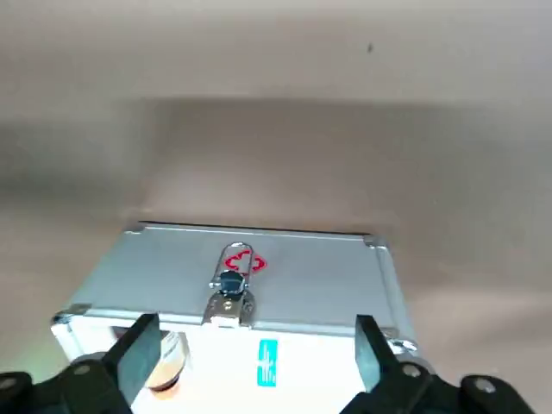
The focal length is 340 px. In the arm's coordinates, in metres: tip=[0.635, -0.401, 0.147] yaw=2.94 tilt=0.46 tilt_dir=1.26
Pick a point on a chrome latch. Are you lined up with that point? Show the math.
Chrome latch: pixel (230, 306)
Where the gripper would land: (280, 172)
Error right in the image ≈ -0.026 m
Error up in the image ≈ -0.046 m
Image right, in the arm's axes = (cos(yaw), sin(yaw)) = (cos(2.94), sin(2.94)) = (-0.980, 0.200)
Image up, in the arm's axes = (-sin(yaw), cos(yaw)) = (-0.200, -0.980)
Move = error right · image right + error up · image up = -0.026 · (-0.980, 0.200) + (-0.046) · (-0.200, -0.980) = (0.035, 0.040) m
Target = tip + move = (0.635, -0.401) + (0.035, 0.040) = (0.670, -0.361) m
Length of the move = √(0.035² + 0.040²) = 0.053 m
Lined up (within 0.02 m)? 0.053 ≥ 0.02, so no
